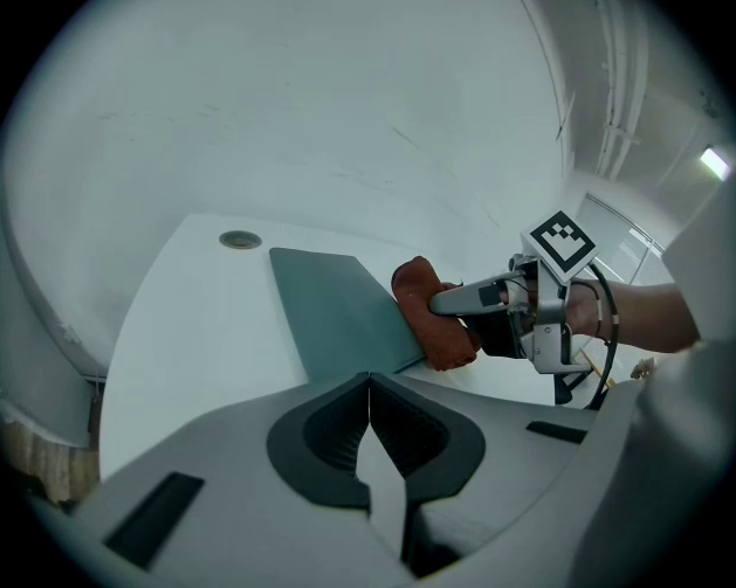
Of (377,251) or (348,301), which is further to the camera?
(377,251)

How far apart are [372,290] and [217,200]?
378 mm

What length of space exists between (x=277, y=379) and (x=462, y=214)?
908mm

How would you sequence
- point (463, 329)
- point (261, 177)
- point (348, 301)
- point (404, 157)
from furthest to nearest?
point (404, 157) > point (261, 177) > point (348, 301) > point (463, 329)

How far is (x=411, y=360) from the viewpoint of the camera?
193 millimetres

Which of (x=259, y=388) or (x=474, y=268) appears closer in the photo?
(x=259, y=388)

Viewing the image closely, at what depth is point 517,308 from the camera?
5.80 inches

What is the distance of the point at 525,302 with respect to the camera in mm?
143

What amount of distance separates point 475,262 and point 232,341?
1342 millimetres

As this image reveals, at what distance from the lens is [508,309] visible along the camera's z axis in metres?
0.154

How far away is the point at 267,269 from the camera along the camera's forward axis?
0.738ft

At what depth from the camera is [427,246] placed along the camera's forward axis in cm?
73.1

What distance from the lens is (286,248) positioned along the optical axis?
0.894 ft

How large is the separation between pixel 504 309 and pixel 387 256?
355 mm

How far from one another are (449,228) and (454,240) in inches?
4.01

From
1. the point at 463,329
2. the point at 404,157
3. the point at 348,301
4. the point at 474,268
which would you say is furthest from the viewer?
the point at 474,268

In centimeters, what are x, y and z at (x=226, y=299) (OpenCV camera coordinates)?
(-14.8, 0.6, 15.7)

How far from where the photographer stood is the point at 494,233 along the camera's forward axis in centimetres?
101.4

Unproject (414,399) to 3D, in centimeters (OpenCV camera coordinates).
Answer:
(2.2, 5.0, 7.6)

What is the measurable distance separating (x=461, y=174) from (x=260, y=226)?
0.725m

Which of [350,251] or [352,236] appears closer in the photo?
[350,251]

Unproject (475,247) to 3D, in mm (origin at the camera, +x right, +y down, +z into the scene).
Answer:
(671, -292, 982)

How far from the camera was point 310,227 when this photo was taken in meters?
0.429
